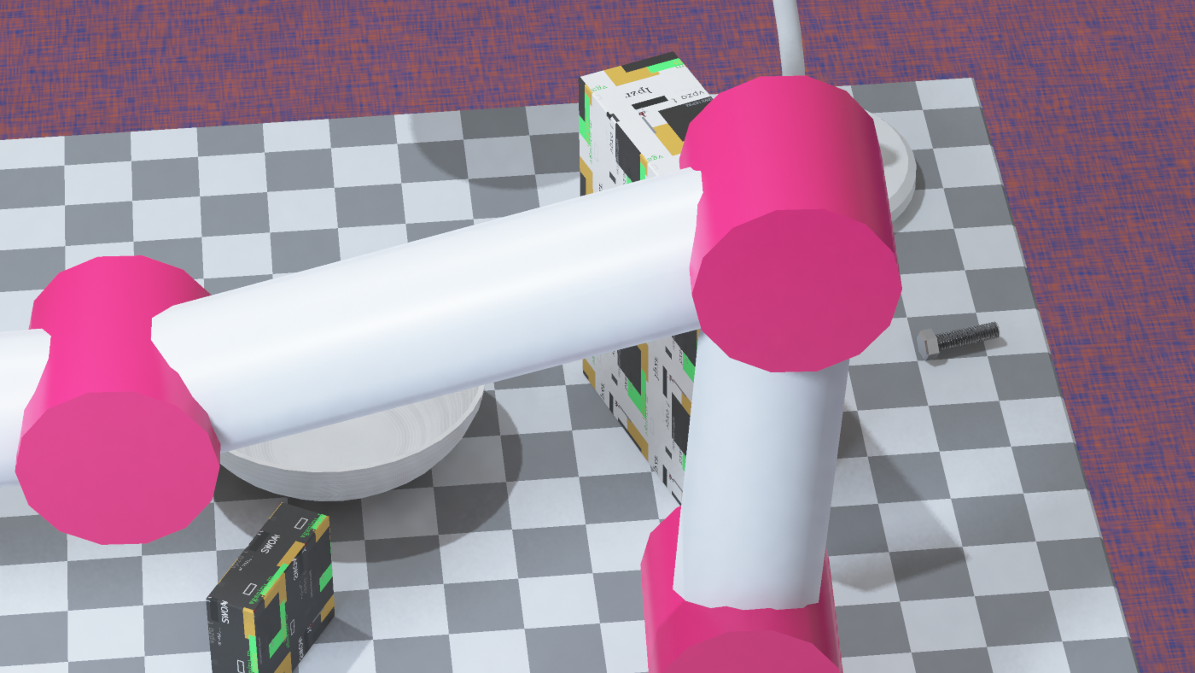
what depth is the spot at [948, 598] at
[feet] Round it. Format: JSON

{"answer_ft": 8}

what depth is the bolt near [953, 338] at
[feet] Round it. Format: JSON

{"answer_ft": 8}

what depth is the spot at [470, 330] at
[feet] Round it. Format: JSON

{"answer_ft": 7}

